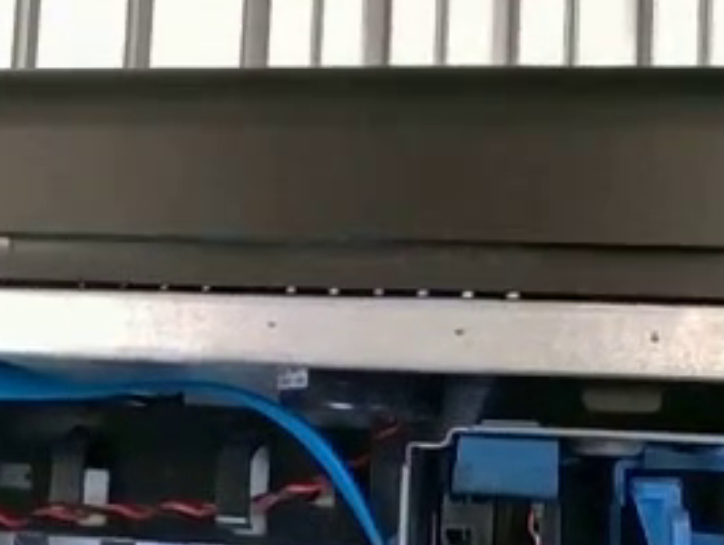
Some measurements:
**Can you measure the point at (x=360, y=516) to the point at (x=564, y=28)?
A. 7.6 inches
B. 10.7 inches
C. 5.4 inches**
A

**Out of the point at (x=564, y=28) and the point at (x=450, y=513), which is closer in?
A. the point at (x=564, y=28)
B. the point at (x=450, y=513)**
B

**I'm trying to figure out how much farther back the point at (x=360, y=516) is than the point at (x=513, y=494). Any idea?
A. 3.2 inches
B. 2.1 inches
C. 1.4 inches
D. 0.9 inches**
B

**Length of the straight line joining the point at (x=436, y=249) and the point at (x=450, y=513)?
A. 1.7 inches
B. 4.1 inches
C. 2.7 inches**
A

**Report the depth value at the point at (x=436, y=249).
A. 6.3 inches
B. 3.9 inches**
A

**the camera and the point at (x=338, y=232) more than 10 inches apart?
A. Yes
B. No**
B

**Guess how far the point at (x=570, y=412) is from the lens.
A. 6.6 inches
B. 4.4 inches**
A

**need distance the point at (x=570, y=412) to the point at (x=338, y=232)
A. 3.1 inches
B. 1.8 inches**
B

